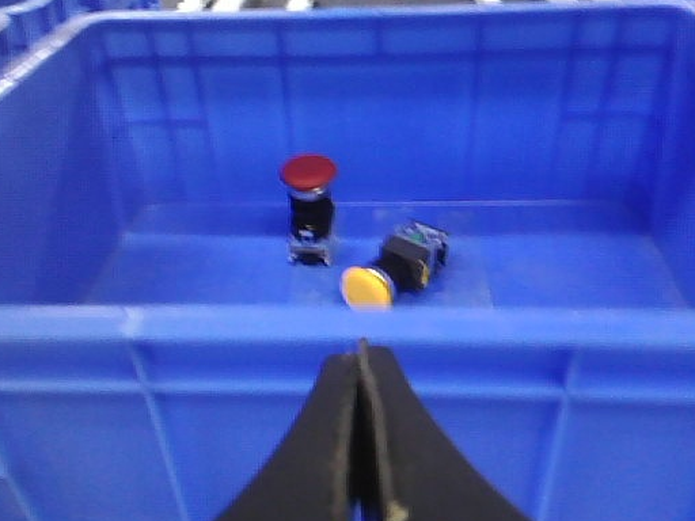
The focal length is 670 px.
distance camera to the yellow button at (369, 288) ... 43.3 centimetres
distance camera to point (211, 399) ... 23.0 centimetres
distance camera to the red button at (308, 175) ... 44.7 centimetres
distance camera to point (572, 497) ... 25.3 centimetres
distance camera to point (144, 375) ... 21.9 centimetres
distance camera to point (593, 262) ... 47.6 centimetres
